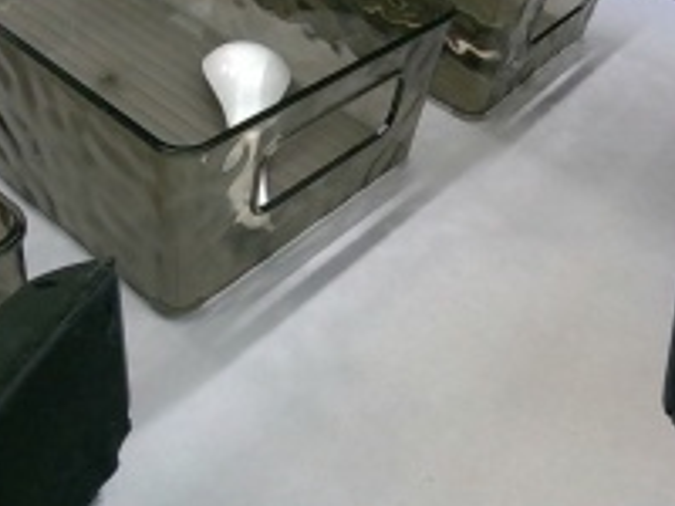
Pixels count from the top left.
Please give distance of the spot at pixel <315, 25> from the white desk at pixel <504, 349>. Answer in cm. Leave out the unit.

17.6

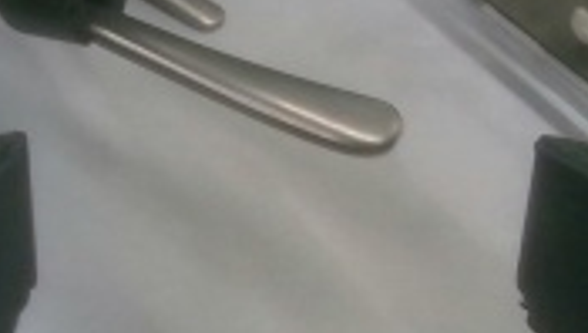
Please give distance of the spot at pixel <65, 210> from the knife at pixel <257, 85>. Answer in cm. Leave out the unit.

6.7

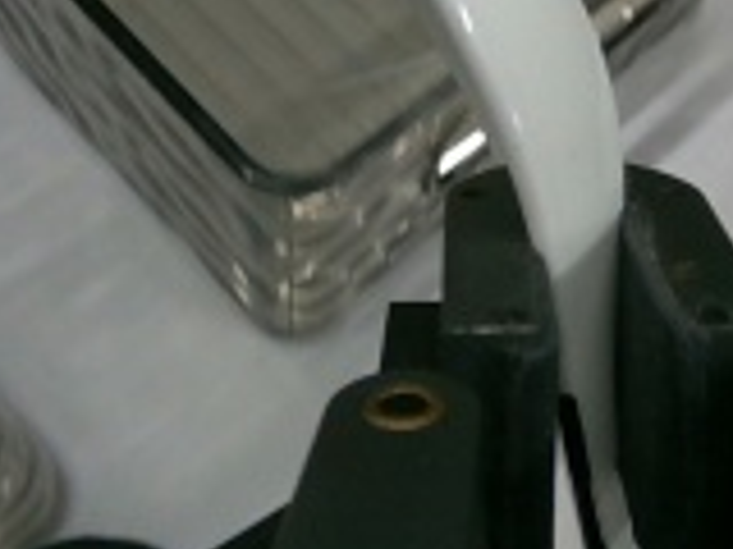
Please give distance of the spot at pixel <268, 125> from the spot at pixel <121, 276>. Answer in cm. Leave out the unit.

4.7

